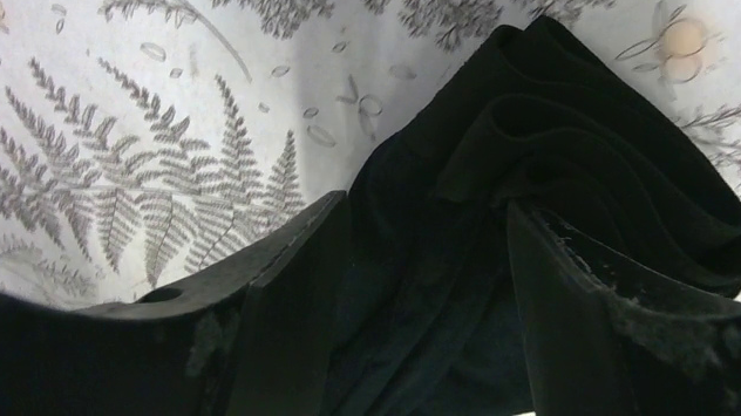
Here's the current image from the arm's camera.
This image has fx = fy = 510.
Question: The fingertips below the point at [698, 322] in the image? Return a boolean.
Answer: false

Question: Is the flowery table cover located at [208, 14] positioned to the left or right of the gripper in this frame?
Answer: left

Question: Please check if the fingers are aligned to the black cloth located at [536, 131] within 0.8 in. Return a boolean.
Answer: false

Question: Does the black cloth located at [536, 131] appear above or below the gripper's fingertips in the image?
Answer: above

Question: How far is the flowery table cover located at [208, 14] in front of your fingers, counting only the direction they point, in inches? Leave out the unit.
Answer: 1.7

